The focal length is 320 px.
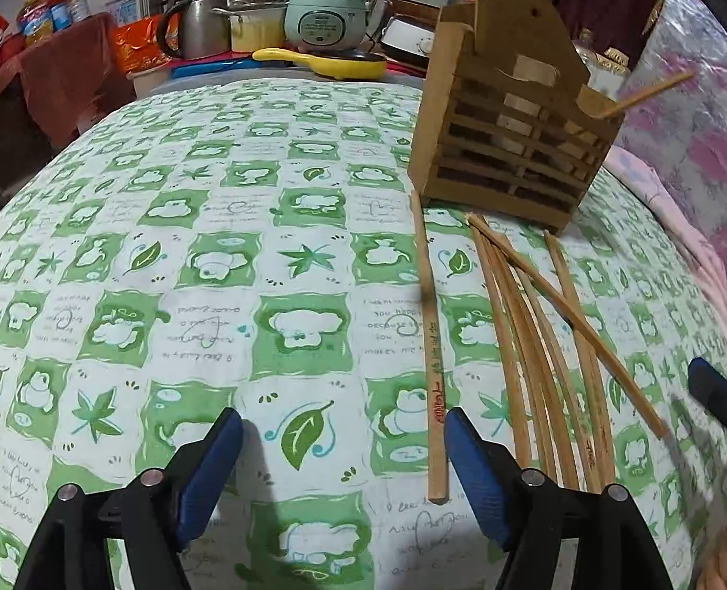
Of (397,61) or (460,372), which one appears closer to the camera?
(460,372)

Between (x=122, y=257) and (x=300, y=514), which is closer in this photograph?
(x=300, y=514)

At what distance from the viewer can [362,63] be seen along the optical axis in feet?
1.58

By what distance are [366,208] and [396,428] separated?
14.5 cm

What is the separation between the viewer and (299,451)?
108 millimetres

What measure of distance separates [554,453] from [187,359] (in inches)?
6.97

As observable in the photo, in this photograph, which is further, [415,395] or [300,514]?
[415,395]

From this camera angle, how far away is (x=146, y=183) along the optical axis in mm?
206

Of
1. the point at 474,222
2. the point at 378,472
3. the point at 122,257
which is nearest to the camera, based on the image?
the point at 378,472

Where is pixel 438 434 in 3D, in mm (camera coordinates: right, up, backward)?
(32, -57, -122)

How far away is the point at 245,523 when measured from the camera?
0.09 meters

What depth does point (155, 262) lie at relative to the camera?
0.507ft

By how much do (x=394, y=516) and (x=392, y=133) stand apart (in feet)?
1.11

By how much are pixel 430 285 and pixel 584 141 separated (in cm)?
17.3

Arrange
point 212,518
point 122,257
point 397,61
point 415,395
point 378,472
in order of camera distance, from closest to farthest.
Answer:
point 212,518 < point 378,472 < point 415,395 < point 122,257 < point 397,61

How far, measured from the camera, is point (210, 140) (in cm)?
26.0

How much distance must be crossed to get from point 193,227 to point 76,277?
0.08 meters

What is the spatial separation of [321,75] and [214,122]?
0.33 m

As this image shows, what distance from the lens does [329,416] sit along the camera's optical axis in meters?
0.12

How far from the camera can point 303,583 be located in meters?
0.07

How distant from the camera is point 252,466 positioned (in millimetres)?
101

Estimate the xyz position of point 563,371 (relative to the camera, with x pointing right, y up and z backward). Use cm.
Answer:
(11.2, -4.0, -15.2)

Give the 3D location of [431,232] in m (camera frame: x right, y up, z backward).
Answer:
(0.045, 0.042, -0.208)
